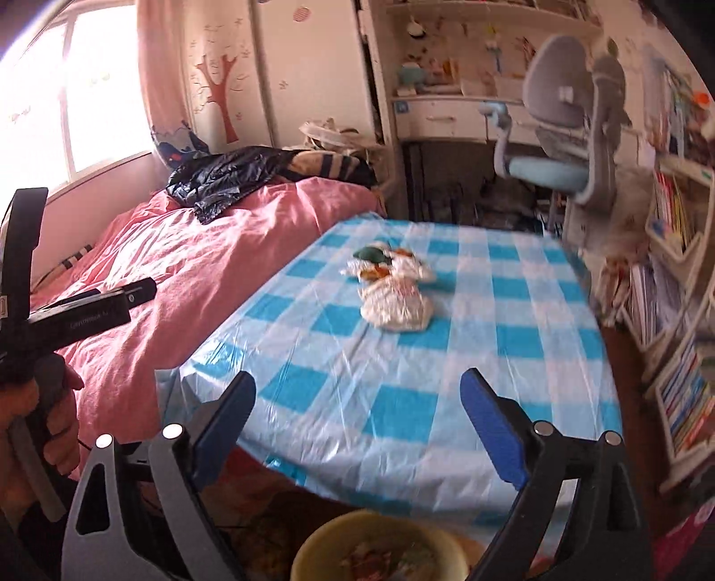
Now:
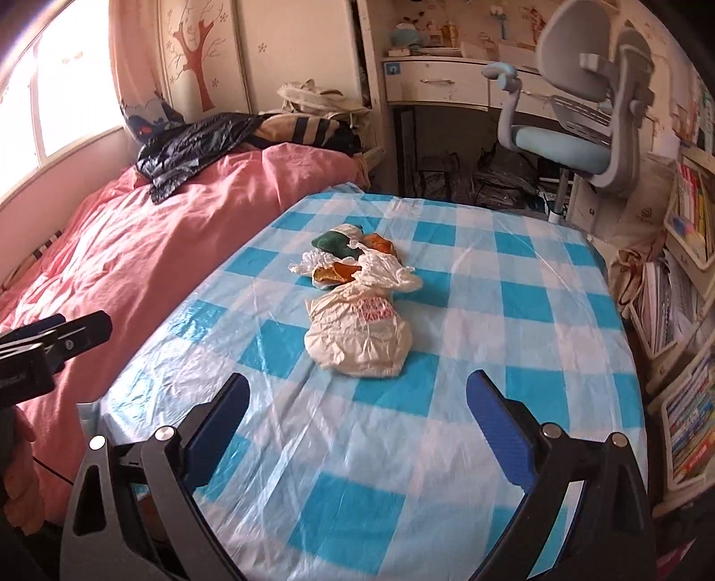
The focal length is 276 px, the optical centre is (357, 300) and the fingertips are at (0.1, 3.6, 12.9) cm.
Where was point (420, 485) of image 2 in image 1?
[447, 388]
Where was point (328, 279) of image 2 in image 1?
[370, 277]
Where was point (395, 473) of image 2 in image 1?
[430, 382]
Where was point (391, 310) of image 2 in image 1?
[418, 292]
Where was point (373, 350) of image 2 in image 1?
[408, 314]
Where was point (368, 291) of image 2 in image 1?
[402, 279]
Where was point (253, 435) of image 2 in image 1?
[330, 370]
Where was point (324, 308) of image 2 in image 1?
[373, 290]
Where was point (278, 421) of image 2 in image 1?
[347, 360]
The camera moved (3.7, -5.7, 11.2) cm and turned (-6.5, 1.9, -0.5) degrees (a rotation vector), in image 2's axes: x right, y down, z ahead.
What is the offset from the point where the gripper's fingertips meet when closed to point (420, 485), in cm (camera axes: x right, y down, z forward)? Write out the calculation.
Match in image 1: (447, 388)
Lens distortion: too large to triangulate
Estimated depth ≈ 13.5 cm
Right of the camera ≈ 3.8 cm
Down from the camera ≈ 11.1 cm
Offset = (right, down, depth) - fingertips = (3.8, 11.1, 13.5) - (0.1, 3.6, 12.9) = (3.7, 7.5, 0.6) cm
Would closing now pinch that exact spot? no
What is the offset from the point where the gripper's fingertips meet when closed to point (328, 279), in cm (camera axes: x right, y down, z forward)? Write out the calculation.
Match in image 1: (370, 277)
Lens distortion: small
With the camera's turn undone = (370, 277) rotated by (6.5, -1.9, 0.5) degrees = (361, 245)
Parallax in y = 245 - 279 = -34 px
Pixels from centre = 245 - 300 = -55 px
Depth = (focal length × move down - pixels from centre × move ahead) / parallax = (276 × (-5.7) - (-55) × 11.2) / (-34) = (-1573.2 - (-616)) / (-34) = -957.2 / (-34) = 28.2 cm
Right of the camera = (x - centre x) × depth / focal length = (328 - 357) × 28.2 / 276 = -3.0 cm
Down from the camera = (y - centre y) × depth / focal length = (279 - 300) × 28.2 / 276 = -2.1 cm
Offset = (right, down, depth) - fingertips = (-3.0, -2.1, 28.2) - (0.1, 3.6, 12.9) = (-3.1, -5.7, 15.3) cm
Would closing now pinch that exact spot? no
